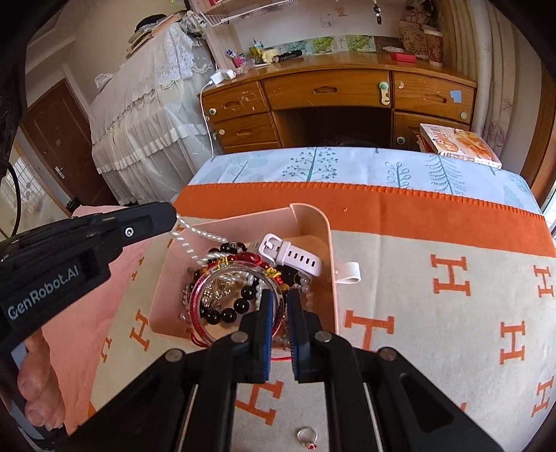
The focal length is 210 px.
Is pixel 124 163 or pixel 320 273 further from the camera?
pixel 124 163

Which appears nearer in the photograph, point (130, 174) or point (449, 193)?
point (449, 193)

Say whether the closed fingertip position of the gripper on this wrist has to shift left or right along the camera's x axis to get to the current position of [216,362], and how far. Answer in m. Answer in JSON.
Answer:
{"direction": "left", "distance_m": 0.022}

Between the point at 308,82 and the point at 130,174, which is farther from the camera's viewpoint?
the point at 130,174

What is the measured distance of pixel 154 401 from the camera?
4.1 centimetres

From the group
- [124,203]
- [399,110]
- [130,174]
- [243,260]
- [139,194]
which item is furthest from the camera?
[124,203]

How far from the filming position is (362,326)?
163 mm

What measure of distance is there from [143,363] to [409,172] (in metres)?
0.435

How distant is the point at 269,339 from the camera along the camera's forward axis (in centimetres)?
7.8

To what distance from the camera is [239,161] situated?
0.377 meters

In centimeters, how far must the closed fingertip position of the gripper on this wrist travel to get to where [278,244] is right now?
5.2

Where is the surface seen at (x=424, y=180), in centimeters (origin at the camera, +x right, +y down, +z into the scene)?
(20.0, -8.2, 23.5)

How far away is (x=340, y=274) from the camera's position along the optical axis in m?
0.168

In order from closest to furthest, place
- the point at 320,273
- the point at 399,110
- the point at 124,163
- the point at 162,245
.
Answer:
the point at 320,273 → the point at 162,245 → the point at 399,110 → the point at 124,163

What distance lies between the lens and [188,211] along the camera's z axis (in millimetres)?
326

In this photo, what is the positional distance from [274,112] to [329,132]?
1.322 feet

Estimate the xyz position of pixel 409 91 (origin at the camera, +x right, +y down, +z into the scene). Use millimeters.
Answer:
(452, -511, 497)

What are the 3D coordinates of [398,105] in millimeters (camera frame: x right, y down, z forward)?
(430, -481, 561)

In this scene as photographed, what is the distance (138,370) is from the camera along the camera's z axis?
7.26 inches

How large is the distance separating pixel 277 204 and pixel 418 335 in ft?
0.729

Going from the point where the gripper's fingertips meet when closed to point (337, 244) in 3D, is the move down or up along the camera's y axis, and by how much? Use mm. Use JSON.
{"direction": "up", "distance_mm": 32}

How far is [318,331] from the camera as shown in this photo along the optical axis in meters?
0.081

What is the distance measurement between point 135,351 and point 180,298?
0.107 metres

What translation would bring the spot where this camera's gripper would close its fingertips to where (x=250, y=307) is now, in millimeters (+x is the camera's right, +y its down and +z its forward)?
(-29, 29, 67)

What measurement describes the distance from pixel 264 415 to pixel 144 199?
178.7cm

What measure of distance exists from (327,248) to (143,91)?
1.349m

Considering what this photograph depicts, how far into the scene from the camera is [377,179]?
257mm
